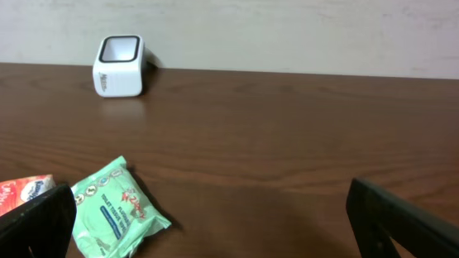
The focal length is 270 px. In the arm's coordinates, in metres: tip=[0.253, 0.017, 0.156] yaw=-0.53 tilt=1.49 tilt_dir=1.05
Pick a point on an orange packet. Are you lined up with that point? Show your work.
Orange packet: at (1, 196)
Going straight down, the gripper lands: below the picture
Error right in the picture ≈ -0.216 m
Error up in the picture ≈ 0.125 m
Picture right, in the arm's axes = (cos(yaw), sin(yaw)) = (cos(-0.53), sin(-0.53)) = (0.863, -0.506)
Picture up, in the arm's axes = (-sin(yaw), cos(yaw)) = (0.506, 0.863)
Move = error right * picture right + error up * picture up = -0.216 * (0.863, -0.506) + 0.125 * (0.506, 0.863) = (-0.123, 0.217) m
Target = tip + move = (0.253, 0.017) + (-0.123, 0.217) = (0.130, 0.234) m
Length of the move = sqrt((-0.123)^2 + 0.217^2) = 0.249 m
Lined up (within 0.02 m)? 0.249 >= 0.02, so no
